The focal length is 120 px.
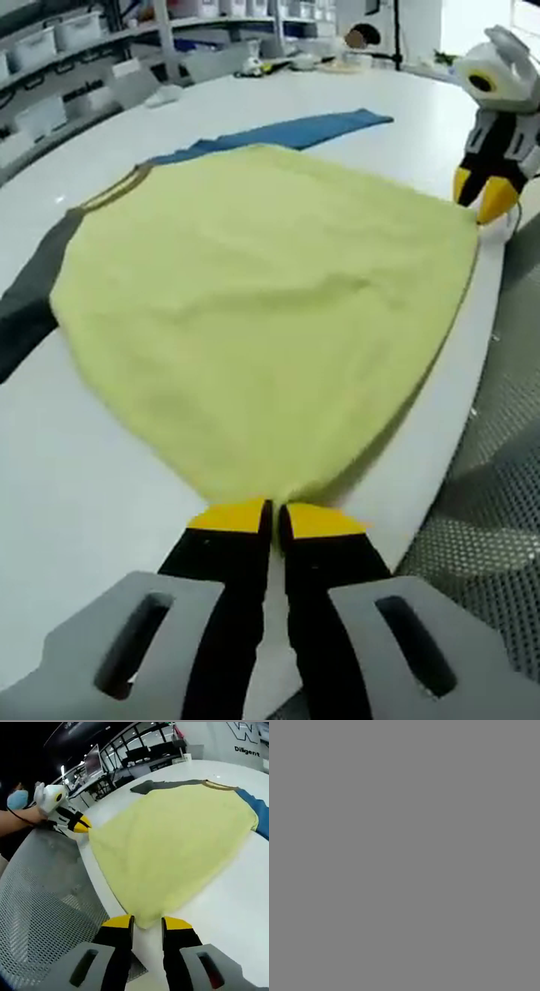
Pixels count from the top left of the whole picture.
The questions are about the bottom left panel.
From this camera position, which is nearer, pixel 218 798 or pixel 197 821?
pixel 197 821

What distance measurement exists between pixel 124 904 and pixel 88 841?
0.762 ft

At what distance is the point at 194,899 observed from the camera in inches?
4.63

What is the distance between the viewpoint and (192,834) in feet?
0.59

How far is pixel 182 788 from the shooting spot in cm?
30.9

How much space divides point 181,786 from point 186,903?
14.60 inches

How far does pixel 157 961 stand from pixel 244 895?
0.411 ft

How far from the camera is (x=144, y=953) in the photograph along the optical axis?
10.0 cm

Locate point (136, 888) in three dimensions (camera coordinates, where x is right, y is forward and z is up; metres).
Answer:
(0.003, 0.159, -0.044)

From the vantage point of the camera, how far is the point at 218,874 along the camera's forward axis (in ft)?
0.40

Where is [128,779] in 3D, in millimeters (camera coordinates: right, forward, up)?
(-184, 2310, 1749)

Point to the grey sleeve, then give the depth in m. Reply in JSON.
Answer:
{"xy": [163, 785], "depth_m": 0.384}

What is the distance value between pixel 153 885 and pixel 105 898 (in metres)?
0.08

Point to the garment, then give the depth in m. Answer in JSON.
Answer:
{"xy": [178, 840], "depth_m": 0.185}

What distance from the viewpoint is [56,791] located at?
20.8 cm

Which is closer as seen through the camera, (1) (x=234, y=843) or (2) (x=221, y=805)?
(1) (x=234, y=843)

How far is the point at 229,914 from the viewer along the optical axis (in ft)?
0.28

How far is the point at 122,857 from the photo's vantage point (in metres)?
0.21

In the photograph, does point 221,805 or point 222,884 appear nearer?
point 222,884
